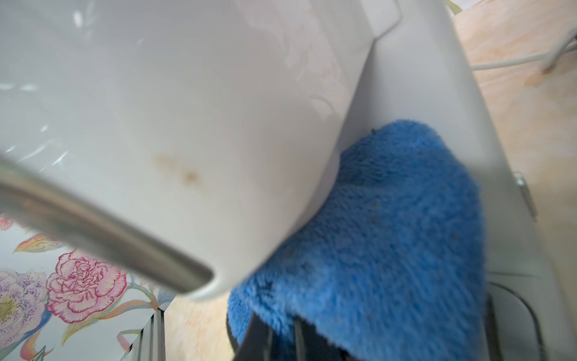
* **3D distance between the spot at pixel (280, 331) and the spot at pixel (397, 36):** 10.2 centimetres.
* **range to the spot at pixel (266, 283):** 6.7 centimetres.
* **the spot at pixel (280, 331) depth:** 6.4 centimetres.
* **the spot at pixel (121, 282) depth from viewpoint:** 44.0 centimetres.
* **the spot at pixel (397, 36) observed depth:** 7.3 centimetres.
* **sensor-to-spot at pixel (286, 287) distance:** 6.5 centimetres.
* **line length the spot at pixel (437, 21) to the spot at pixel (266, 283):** 10.2 centimetres.
